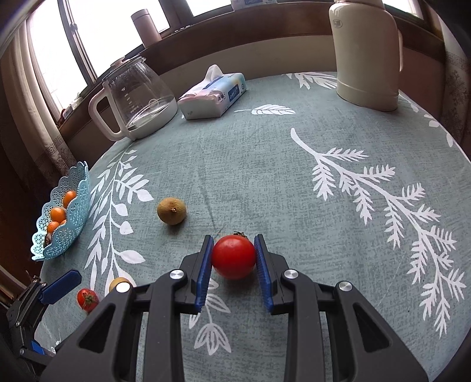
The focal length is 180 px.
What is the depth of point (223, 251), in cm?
10.6
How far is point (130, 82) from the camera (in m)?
0.300
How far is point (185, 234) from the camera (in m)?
0.161
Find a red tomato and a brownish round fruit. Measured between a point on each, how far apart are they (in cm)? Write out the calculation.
Red tomato: at (232, 257), depth ≈ 10.4 cm
Brownish round fruit: at (170, 208), depth ≈ 16.1 cm
Offset across the image ≈ 6.3 cm
Depth offset = 16.1 − 10.4 = 5.7 cm
Total distance = √(offset across the image² + depth offset²) = √(6.3² + 5.7²) = 8.5 cm
